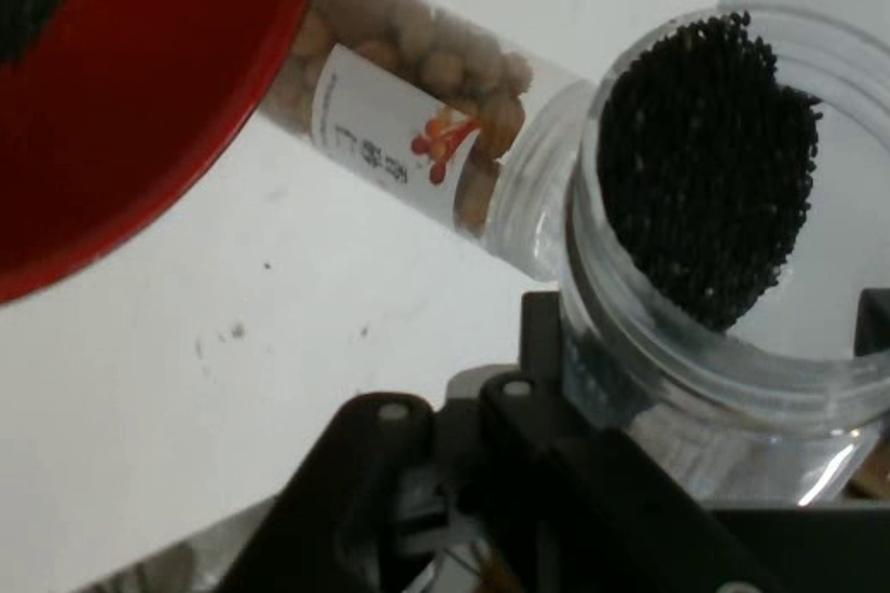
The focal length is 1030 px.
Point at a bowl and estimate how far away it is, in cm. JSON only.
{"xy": [155, 60], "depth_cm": 26.0}
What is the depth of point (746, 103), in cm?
18.1
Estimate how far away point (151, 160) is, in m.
0.254
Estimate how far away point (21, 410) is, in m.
0.337
